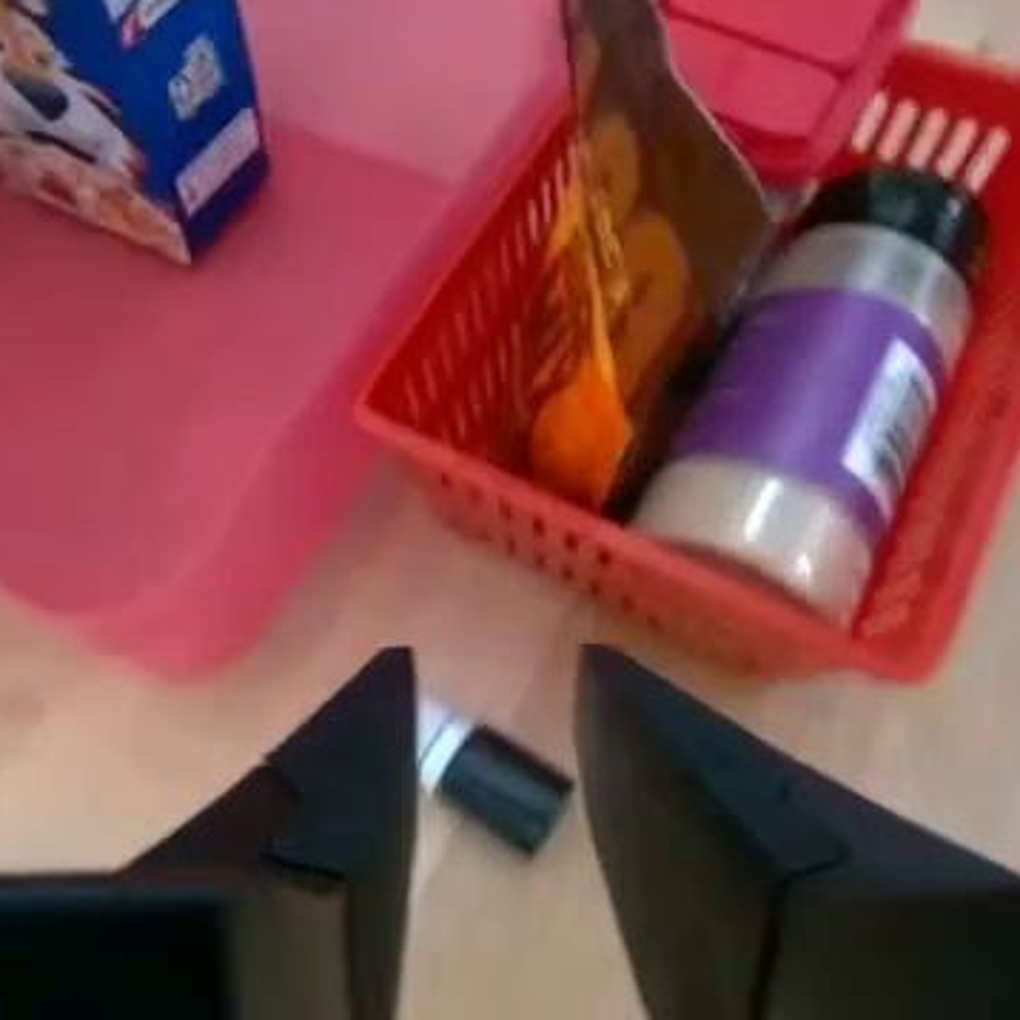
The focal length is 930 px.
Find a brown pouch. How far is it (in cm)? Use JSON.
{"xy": [631, 266], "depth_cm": 15.5}
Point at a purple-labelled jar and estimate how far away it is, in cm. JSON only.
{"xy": [816, 423], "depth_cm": 17.8}
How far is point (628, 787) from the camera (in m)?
0.086
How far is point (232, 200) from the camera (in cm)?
26.5
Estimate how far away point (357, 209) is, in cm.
27.3
